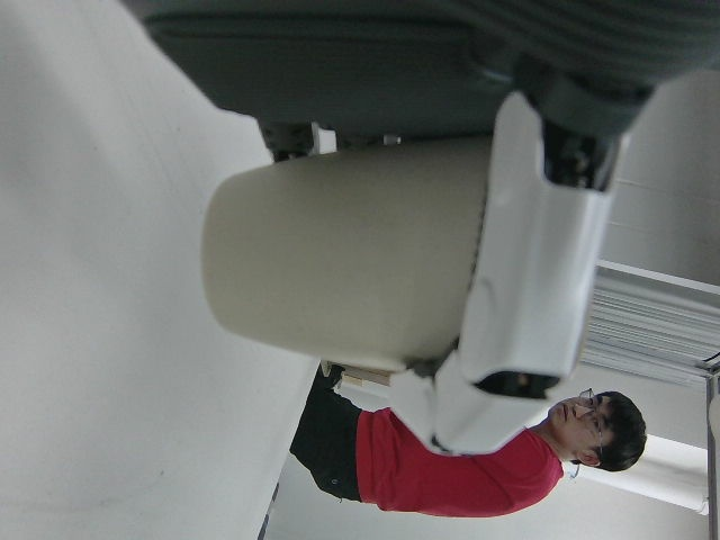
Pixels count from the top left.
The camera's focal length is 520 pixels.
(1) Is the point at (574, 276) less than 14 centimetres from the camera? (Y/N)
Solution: Y
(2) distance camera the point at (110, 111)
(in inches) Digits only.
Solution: 13.9
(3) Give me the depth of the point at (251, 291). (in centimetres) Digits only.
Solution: 12.9
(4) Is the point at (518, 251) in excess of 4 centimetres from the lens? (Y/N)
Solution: Y
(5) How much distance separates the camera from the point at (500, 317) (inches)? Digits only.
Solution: 3.2
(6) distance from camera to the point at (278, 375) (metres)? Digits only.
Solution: 0.927
